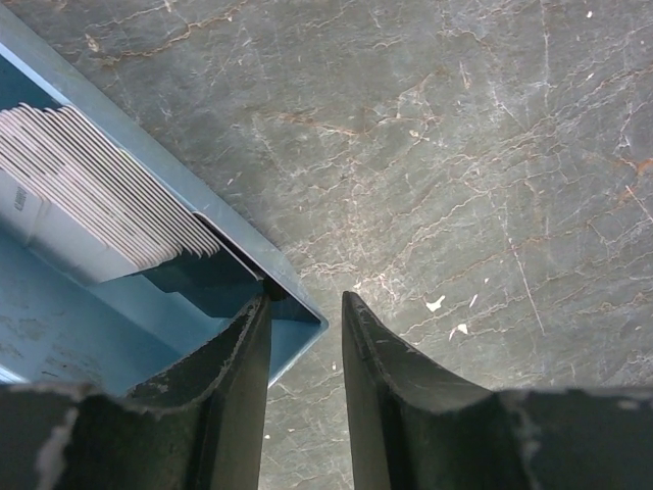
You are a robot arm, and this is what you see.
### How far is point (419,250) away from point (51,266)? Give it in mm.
166 mm.

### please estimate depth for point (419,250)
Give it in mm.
226 mm.

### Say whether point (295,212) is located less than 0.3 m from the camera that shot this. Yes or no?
Yes.

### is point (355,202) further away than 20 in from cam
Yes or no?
No.

